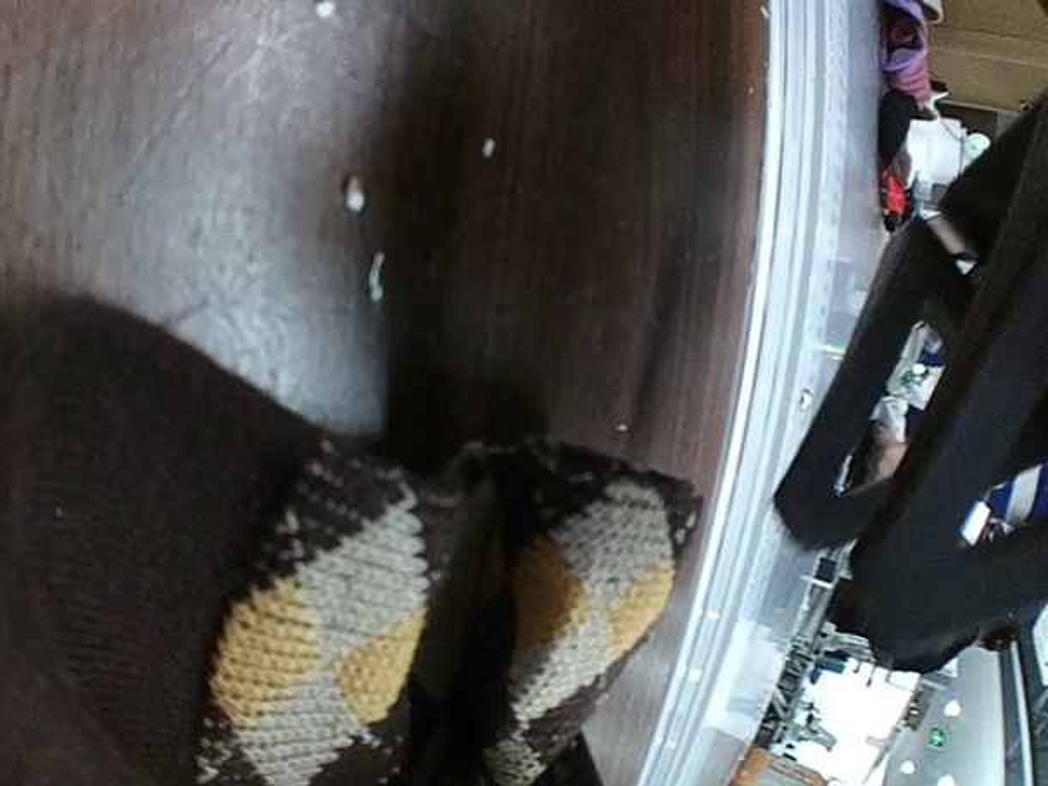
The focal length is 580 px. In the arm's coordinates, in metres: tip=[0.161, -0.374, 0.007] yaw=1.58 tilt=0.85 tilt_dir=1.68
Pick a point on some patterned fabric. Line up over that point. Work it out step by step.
Patterned fabric: at (451, 681)
Going straight down, the gripper lands at: (481, 710)
Gap right in the picture: about -0.012 m
Gap up in the picture: about 0.021 m
Picture right, in the arm's axes = (cos(yaw), sin(yaw)) = (cos(1.58), sin(1.58)) = (-0.009, 1.000)
Picture up, in the arm's axes = (-sin(yaw), cos(yaw)) = (-1.000, -0.009)
Move = gap right * picture right + gap up * picture up = -0.012 * (-0.009, 1.000) + 0.021 * (-1.000, -0.009) = (-0.021, -0.012) m
New position = tip + move = (0.161, -0.374) + (-0.021, -0.012) = (0.140, -0.386) m
Length of the move = sqrt((-0.021)^2 + (-0.012)^2) = 0.024 m
Lined up before moving (within 0.02 m)? 0.024 >= 0.02, so no
